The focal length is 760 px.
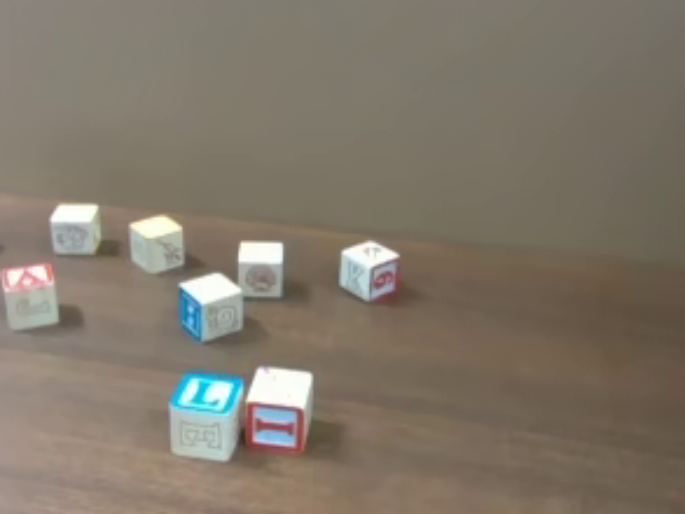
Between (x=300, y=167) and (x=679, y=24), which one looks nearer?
(x=679, y=24)

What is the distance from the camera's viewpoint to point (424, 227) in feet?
2.07

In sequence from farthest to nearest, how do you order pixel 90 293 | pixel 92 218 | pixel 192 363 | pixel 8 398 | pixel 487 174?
pixel 487 174
pixel 92 218
pixel 90 293
pixel 192 363
pixel 8 398

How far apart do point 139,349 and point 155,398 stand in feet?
0.17

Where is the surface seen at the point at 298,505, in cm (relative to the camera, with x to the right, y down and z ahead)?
(-2.1, 11.6, 35.4)

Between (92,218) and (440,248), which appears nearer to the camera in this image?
(92,218)

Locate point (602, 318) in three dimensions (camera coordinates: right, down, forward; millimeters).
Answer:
(180, 43, 530)

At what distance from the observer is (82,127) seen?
25.03 inches

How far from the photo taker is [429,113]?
0.59 metres

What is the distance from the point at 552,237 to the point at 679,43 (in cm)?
17.1

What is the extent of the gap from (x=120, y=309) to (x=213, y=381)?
0.15 meters

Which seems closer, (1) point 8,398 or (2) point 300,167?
(1) point 8,398

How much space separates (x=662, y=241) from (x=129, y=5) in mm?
459

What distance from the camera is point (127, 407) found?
413 millimetres

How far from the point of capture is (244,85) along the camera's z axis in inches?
23.64

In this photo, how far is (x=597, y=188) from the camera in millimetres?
596

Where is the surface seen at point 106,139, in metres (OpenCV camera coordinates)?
(-0.200, -0.100, 0.637)

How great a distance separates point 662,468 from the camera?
0.40 meters

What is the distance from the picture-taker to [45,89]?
0.63 meters

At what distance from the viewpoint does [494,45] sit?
56.0 cm

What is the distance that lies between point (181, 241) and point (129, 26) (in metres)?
0.18

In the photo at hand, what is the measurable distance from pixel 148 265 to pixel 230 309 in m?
0.11

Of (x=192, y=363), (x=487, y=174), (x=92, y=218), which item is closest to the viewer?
(x=192, y=363)
